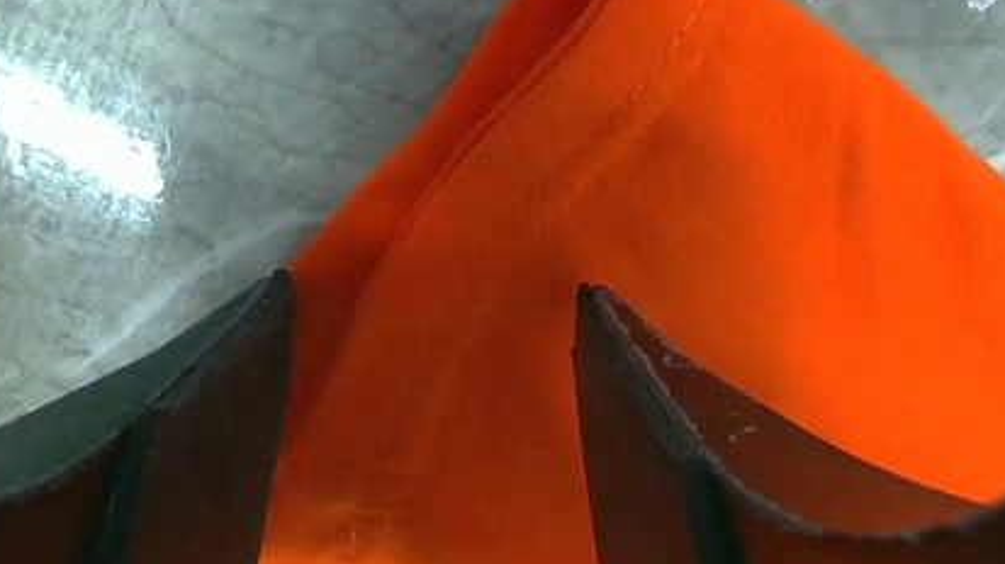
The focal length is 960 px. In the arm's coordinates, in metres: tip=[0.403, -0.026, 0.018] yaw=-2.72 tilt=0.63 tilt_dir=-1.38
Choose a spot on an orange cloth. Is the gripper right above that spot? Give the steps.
Orange cloth: pixel (653, 132)
Where the gripper would land: (429, 296)
Gap right in the image ≈ 0.036 m
Gap up in the image ≈ 0.026 m
Image right, in the arm's axes = (cos(yaw), sin(yaw)) = (cos(-2.72), sin(-2.72)) = (-0.912, -0.409)
Image up, in the arm's axes = (-sin(yaw), cos(yaw)) = (0.409, -0.912)
Move = gap right × image right + gap up × image up = 0.036 × (-0.912, -0.409) + 0.026 × (0.409, -0.912) = (-0.022, -0.038) m
Target = tip + move = (0.403, -0.026) + (-0.022, -0.038) = (0.381, -0.064) m
Distance to move = √((-0.022)² + (-0.038)²) = 0.044 m
Lined up (within 0.02 m)? 0.044 ≥ 0.02, so no
